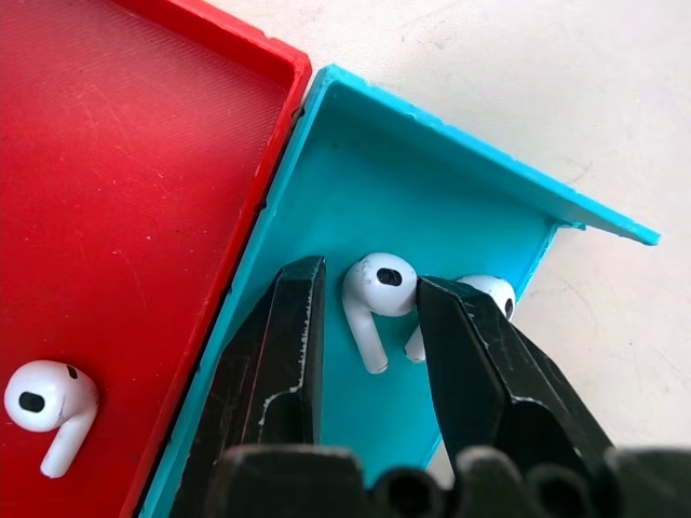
Prompt: Pixel (x=636, y=327): how much farther than the earbuds near (x=378, y=285)?
Response: The gap is 38 millimeters.

Prompt: Are the camera and pixel (x=193, y=389) separated by more than 70 millimeters?
Response: Yes.

Prompt: Guess how far pixel (x=364, y=313) is from the lens.
Response: It's 104 millimeters away.

Prompt: closer to camera: pixel (x=654, y=350) or pixel (x=181, y=186)?
Response: Should be pixel (x=181, y=186).

Prompt: What's the depth of pixel (x=234, y=169) in this frame?
Response: 97 millimeters, roughly.

Prompt: Tell me the distance between the camera and pixel (x=195, y=116).
Response: Roughly 95 millimeters.

